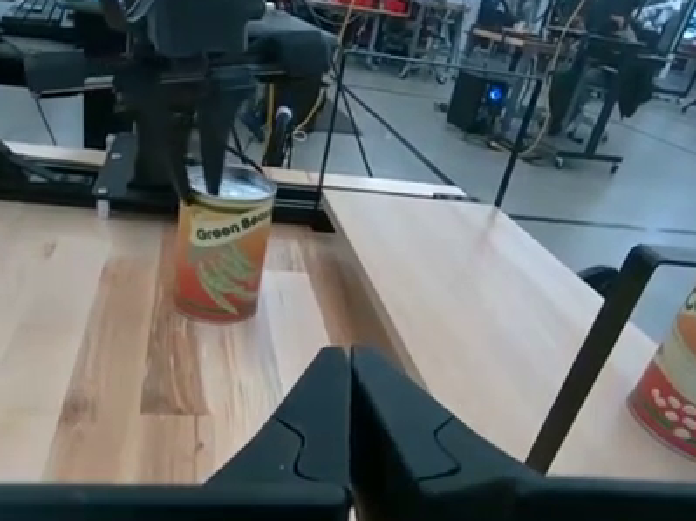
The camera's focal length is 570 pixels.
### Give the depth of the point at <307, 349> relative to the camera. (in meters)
0.407 m.

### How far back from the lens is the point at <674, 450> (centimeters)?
31.9 cm.

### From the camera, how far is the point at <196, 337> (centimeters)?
39.1 cm.

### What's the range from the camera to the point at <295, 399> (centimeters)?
8.0 cm.

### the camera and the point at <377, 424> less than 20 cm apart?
Yes.

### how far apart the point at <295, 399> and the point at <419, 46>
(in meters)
4.874 m.

